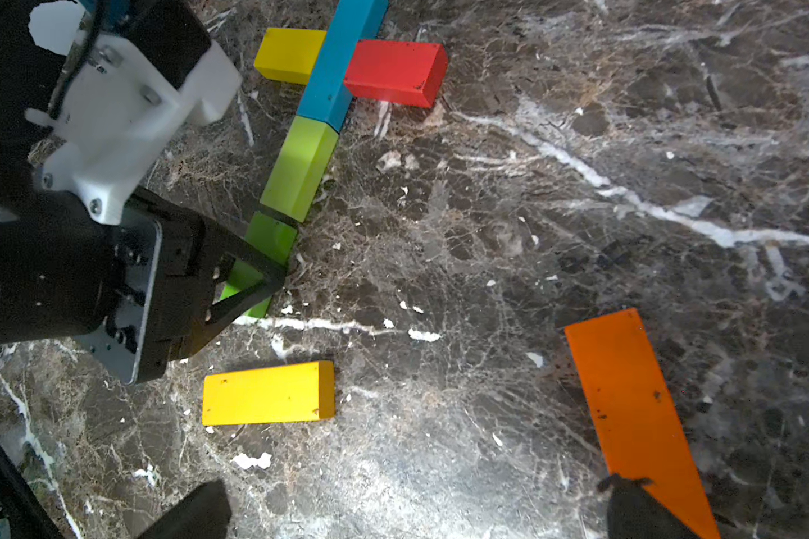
Q1. How far forward until the jaws are level with the yellow block? Answer in a sentence.
A1. I'd say 4.2 inches.

Q2. Camera view: the yellow block left or right of the gripper? Tell me briefly.
A2. My answer: left.

